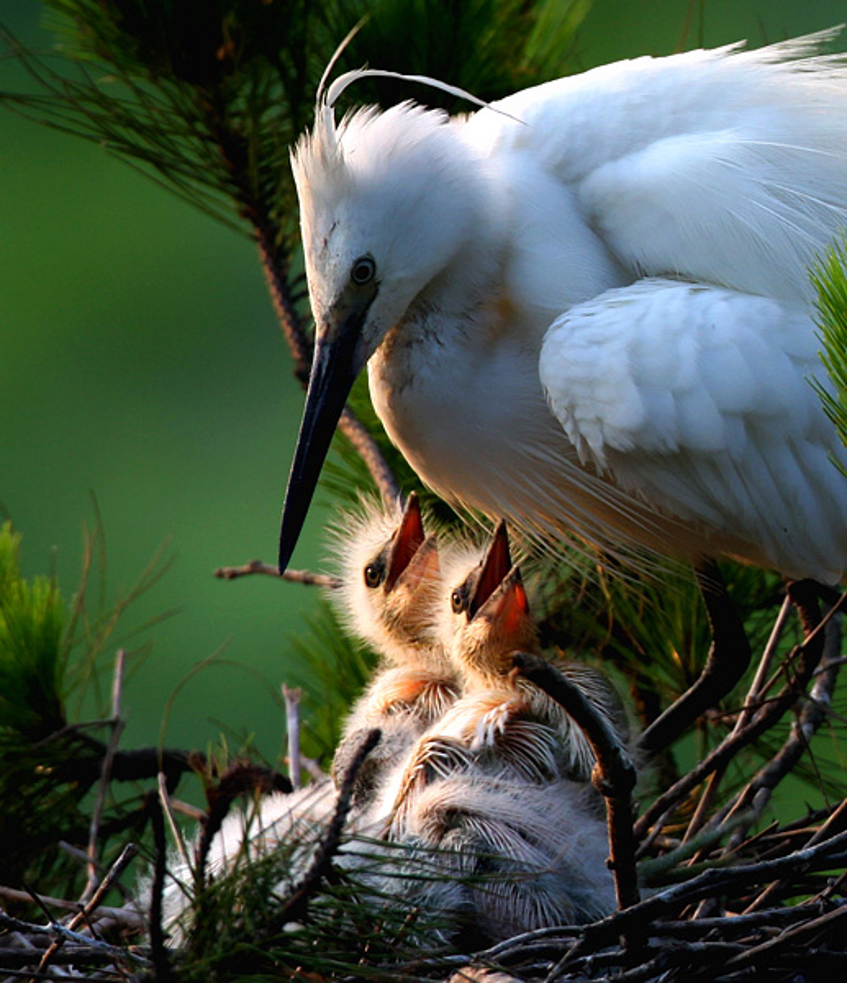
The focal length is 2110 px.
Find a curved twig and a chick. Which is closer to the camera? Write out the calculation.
Curved twig: at (606, 767), depth ≈ 53.9 cm
Chick: at (395, 634), depth ≈ 80.0 cm
Comparison: 53.9 < 80.0
Closer: curved twig
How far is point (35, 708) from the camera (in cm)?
72.3
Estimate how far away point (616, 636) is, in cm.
82.6
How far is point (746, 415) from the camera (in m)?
0.680
